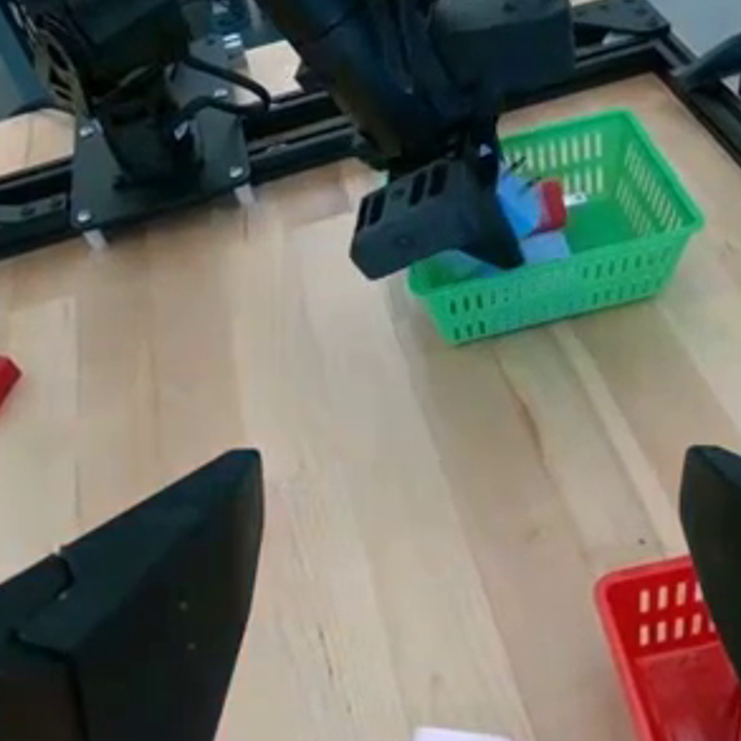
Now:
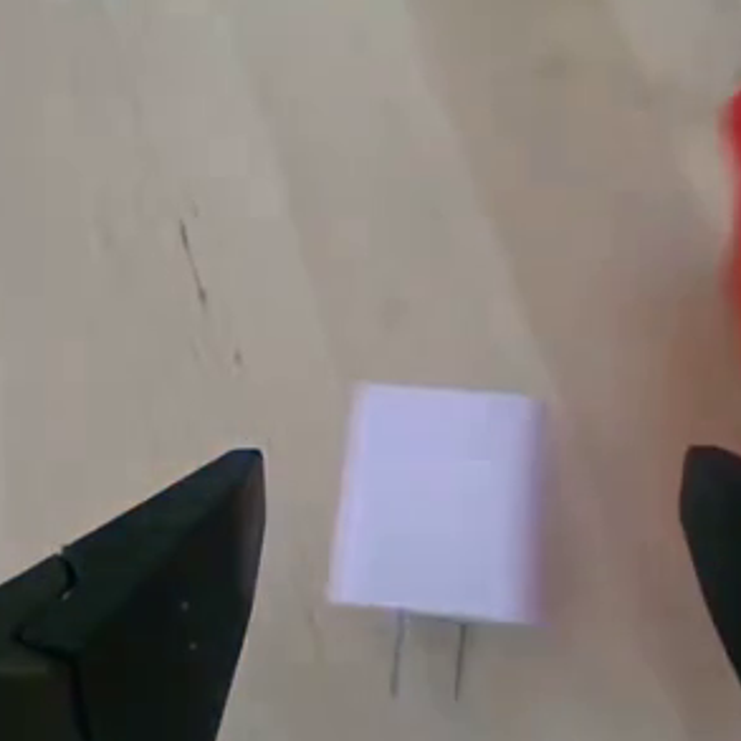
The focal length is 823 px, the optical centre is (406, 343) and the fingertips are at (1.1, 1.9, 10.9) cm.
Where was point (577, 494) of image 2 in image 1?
out of view
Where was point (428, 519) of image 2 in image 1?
out of view
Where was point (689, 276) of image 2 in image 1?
[603, 671]
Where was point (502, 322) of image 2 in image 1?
[501, 693]
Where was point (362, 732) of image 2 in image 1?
out of view
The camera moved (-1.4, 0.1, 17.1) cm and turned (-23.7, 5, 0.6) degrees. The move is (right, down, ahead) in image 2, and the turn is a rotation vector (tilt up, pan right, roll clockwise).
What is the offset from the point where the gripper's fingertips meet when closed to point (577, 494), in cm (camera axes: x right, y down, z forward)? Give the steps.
In image 1: out of view, so can't triangulate
Depth ≈ 18.1 cm
Right of the camera = (x - centre x) × depth / focal length = (577 - 406) × 18.1 / 823 = 3.8 cm
Down from the camera = (y - centre y) × depth / focal length = (494 - 343) × 18.1 / 823 = 3.3 cm
From the fingertips = (right, down, depth) - fingertips = (3.8, 3.3, 18.1) - (1.1, 1.9, 10.9) = (2.7, 1.4, 7.2) cm
Would closing now pinch that exact spot? no
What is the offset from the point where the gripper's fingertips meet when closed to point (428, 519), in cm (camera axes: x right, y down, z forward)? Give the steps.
In image 1: out of view, so can't triangulate
Depth ≈ 15.7 cm
Right of the camera = (x - centre x) × depth / focal length = (428 - 406) × 15.7 / 823 = 0.4 cm
Down from the camera = (y - centre y) × depth / focal length = (519 - 343) × 15.7 / 823 = 3.4 cm
From the fingertips = (right, down, depth) - fingertips = (0.4, 3.4, 15.7) - (1.1, 1.9, 10.9) = (-0.7, 1.5, 4.8) cm
Would closing now pinch that exact spot? no
